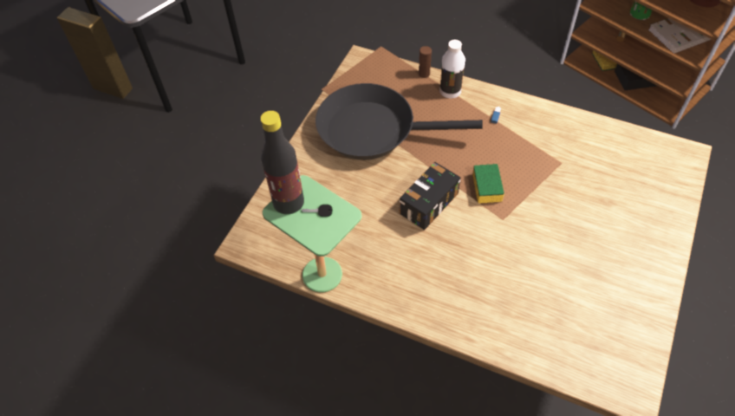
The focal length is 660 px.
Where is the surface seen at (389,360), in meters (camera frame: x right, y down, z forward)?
(0.068, 0.473, 2.046)

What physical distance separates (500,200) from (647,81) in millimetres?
1457

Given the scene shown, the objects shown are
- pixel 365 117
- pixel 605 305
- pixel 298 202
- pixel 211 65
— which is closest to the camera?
pixel 298 202

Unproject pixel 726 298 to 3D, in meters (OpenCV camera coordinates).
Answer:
(1.157, 0.292, 2.132)

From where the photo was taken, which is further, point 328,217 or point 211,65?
point 211,65

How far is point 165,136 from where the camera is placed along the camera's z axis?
8.536 feet

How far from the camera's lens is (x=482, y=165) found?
60.64 inches

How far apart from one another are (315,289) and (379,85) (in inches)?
22.73

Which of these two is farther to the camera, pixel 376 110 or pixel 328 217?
pixel 376 110

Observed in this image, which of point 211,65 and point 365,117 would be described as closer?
point 365,117

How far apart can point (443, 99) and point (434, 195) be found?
36.0cm

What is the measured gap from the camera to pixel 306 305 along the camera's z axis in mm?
2163

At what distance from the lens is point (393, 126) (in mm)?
1658

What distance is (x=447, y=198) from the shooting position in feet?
4.90

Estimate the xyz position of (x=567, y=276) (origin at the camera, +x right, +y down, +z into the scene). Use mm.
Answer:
(425, 145, 1407)

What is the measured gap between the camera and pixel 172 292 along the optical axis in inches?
86.82

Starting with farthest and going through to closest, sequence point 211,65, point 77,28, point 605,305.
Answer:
point 211,65 → point 77,28 → point 605,305

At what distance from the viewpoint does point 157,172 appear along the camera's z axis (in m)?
2.50

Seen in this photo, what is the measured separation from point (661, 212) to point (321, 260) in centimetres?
77.6

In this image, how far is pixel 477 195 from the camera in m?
1.52

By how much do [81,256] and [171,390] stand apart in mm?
618

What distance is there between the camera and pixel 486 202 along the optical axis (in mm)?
1518

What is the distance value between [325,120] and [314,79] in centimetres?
115.1
